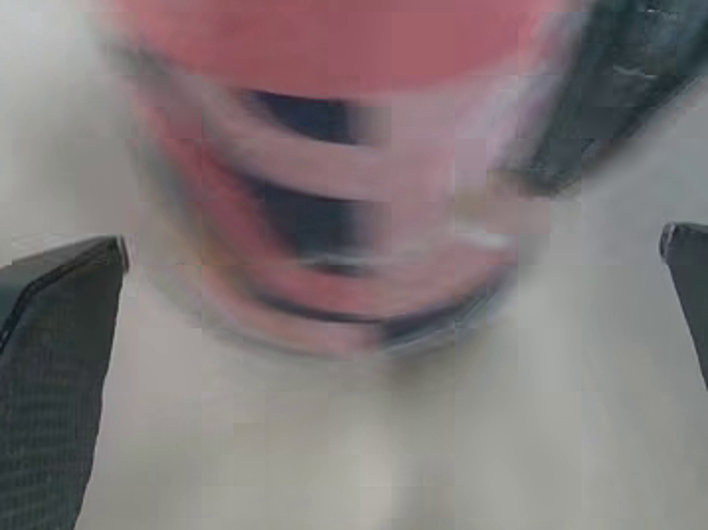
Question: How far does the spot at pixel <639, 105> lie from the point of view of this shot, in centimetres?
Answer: Approx. 10.0 cm

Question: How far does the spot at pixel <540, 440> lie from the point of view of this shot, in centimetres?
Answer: Approx. 12.3 cm

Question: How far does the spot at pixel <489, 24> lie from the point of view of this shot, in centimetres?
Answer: Approx. 7.7 cm

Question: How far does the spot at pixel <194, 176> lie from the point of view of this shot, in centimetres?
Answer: Approx. 10.0 cm

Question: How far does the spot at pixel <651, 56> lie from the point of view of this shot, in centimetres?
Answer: Approx. 9.4 cm

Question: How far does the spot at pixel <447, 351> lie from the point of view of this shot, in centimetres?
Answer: Approx. 13.4 cm

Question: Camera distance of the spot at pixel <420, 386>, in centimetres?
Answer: Approx. 12.9 cm

